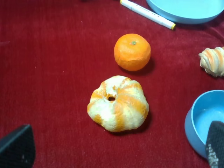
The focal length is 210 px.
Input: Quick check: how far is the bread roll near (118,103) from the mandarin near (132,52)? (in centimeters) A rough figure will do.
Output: 11 cm.
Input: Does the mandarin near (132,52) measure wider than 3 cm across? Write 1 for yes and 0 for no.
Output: 1
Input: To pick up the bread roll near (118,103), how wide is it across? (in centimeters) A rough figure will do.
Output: 11 cm.
